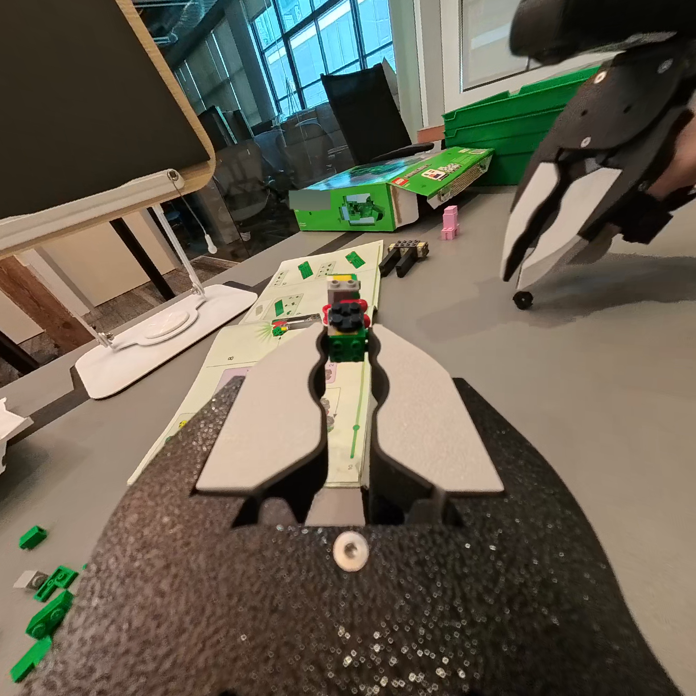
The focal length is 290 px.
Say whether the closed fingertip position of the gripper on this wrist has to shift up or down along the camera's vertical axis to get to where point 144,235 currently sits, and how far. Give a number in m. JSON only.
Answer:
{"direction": "up", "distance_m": 1.208}

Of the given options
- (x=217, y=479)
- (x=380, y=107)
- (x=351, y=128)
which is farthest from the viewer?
(x=380, y=107)

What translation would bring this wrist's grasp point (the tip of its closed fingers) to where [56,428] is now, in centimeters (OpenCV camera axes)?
(-29.4, 9.0, 15.0)

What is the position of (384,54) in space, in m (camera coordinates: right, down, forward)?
(0.461, -3.754, 3.731)

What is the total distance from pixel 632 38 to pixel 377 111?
148.4cm

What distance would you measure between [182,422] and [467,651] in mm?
265

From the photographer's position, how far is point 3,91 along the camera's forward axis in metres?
0.266

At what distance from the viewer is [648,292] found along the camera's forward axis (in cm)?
23.4

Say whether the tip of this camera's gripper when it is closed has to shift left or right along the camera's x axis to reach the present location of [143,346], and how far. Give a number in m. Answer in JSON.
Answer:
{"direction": "left", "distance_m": 0.269}

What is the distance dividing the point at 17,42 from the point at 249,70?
20.990ft

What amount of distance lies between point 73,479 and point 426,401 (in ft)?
0.975

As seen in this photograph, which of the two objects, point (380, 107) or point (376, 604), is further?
point (380, 107)

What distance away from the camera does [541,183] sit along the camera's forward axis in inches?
9.14

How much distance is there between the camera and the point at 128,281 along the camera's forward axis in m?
3.181

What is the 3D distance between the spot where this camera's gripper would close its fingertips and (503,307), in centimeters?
18.9

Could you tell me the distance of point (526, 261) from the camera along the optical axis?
235 mm

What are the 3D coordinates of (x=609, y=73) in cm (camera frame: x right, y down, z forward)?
(17.2, -18.1, 19.2)

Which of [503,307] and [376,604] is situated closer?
[376,604]

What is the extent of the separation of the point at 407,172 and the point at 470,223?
0.134 meters

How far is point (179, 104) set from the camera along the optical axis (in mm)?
356

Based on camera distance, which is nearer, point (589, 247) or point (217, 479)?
point (217, 479)

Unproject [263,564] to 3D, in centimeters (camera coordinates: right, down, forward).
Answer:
(-1.4, 3.6, 4.8)

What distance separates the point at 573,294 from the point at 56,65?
536 millimetres

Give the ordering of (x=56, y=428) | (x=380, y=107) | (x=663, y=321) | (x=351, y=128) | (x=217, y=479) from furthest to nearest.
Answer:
1. (x=380, y=107)
2. (x=351, y=128)
3. (x=56, y=428)
4. (x=663, y=321)
5. (x=217, y=479)

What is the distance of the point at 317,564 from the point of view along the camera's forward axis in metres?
0.048

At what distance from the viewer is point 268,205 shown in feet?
10.839

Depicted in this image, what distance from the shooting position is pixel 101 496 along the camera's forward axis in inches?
8.35
